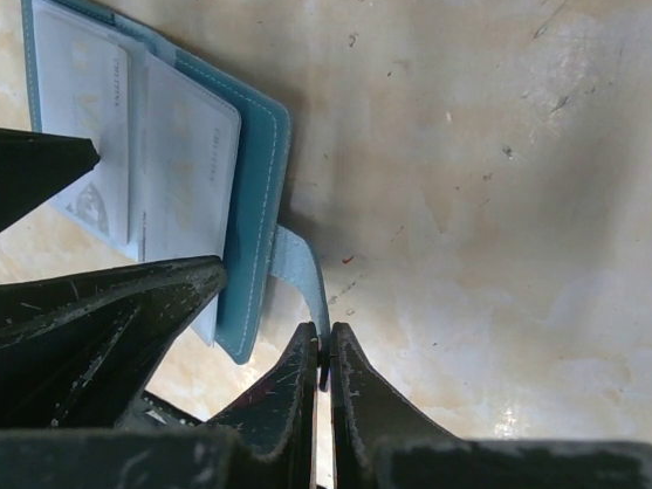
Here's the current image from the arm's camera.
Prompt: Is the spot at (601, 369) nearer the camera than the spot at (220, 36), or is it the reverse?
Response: Going with the spot at (601, 369).

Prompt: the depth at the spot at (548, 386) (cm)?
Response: About 14.6 centimeters.

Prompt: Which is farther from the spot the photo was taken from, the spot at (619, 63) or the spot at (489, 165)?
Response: That's the spot at (489, 165).

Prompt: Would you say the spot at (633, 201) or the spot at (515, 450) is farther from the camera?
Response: It's the spot at (633, 201).

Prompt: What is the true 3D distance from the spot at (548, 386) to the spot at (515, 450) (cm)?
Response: About 12.9 centimeters apart.

